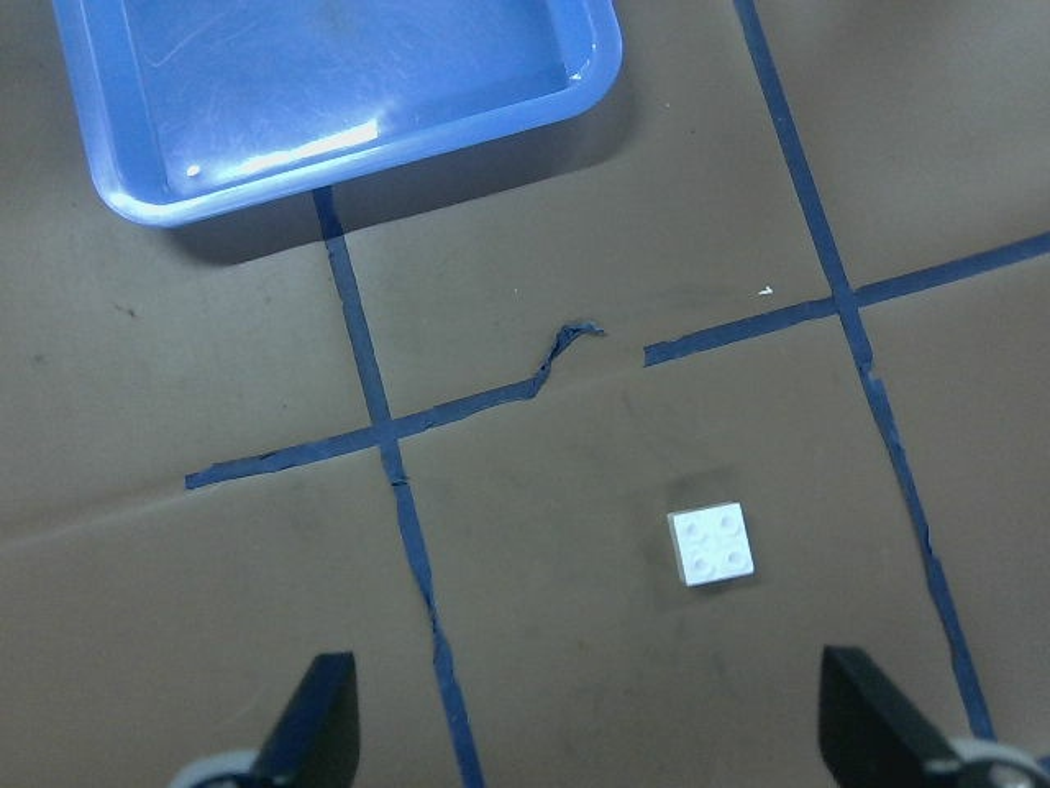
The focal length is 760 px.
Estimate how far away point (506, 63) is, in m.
0.399
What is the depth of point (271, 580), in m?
0.371
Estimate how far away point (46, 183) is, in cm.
39.9
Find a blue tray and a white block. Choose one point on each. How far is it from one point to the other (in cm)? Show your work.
Blue tray: pixel (220, 105), depth ≈ 40.0 cm
White block: pixel (712, 549), depth ≈ 34.9 cm
Gap across the image ≈ 33.1 cm
Depth gap = 40.0 − 34.9 = 5.1 cm
Total distance = √(gap across the image² + depth gap²) = √(33.1² + 5.1²) = 33.5 cm
